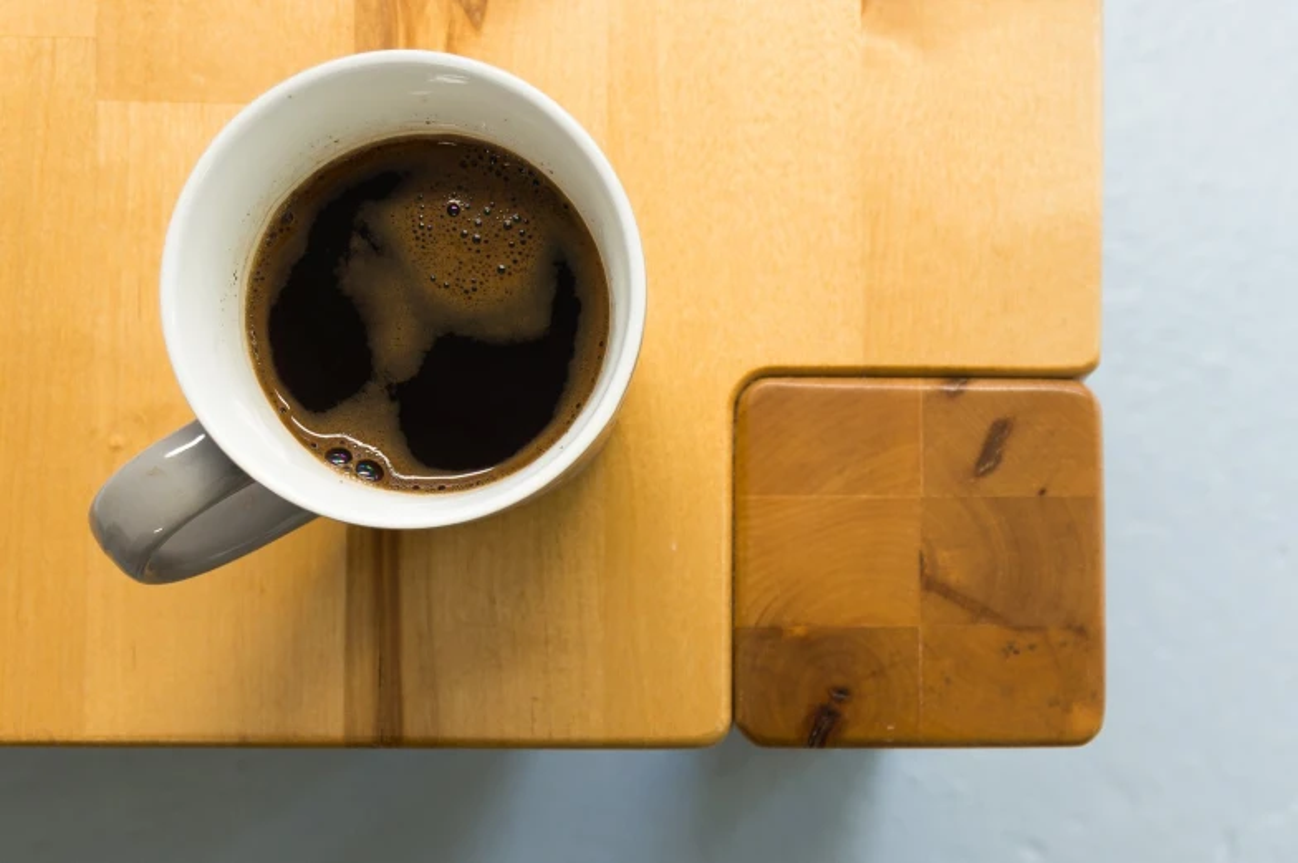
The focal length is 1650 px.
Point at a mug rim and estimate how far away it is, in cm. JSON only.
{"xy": [464, 497], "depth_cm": 29.9}
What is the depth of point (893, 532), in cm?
36.2
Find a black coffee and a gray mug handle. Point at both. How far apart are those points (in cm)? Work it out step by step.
Black coffee: at (429, 312), depth ≈ 34.6 cm
Gray mug handle: at (186, 511), depth ≈ 29.0 cm
Difference across the image ≈ 5.3 cm
Depth difference = 34.6 − 29.0 = 5.6 cm
Total distance = √(difference across the image² + depth difference²) = √(5.3² + 5.6²) = 7.7 cm
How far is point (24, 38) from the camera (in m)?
0.353
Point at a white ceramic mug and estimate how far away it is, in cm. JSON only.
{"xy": [206, 310], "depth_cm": 31.0}
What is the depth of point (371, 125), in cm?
32.6
